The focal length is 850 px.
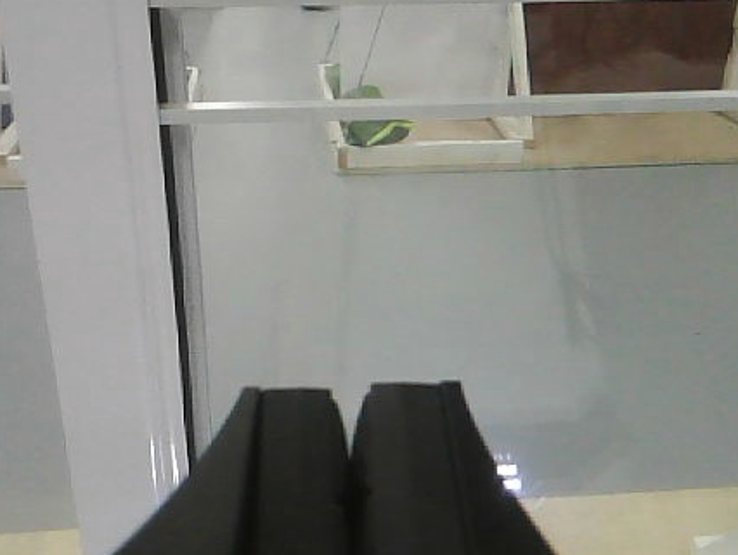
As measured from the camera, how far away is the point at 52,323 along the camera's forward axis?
516 mm

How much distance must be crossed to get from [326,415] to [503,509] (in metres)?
0.027

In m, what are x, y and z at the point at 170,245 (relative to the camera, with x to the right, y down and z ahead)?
(-0.117, -0.019, 0.501)

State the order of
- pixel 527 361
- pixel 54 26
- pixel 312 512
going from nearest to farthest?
1. pixel 312 512
2. pixel 54 26
3. pixel 527 361

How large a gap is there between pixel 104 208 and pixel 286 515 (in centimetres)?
42.0

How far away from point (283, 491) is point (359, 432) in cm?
1.3

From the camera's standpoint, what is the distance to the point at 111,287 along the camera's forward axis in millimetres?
505

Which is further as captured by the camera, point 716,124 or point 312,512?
point 716,124

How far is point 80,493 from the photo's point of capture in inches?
22.71

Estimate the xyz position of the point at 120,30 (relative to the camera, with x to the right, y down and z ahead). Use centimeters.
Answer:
(-12.9, -12.8, 43.7)

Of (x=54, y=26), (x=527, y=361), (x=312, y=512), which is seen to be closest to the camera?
(x=312, y=512)

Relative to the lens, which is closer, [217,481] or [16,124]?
[217,481]

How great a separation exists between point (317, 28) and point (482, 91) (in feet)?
0.333

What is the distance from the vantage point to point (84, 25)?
0.434m

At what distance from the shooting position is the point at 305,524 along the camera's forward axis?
89mm

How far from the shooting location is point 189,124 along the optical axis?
47.8 cm

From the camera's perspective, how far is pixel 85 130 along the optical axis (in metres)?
0.459

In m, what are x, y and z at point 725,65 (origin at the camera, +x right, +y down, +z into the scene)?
(0.208, -0.124, 0.502)

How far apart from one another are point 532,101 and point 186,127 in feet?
0.659

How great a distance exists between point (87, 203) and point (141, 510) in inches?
8.93

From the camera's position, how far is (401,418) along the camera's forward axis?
0.103 metres

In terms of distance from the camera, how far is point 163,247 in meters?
0.494

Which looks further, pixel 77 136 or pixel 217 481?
pixel 77 136
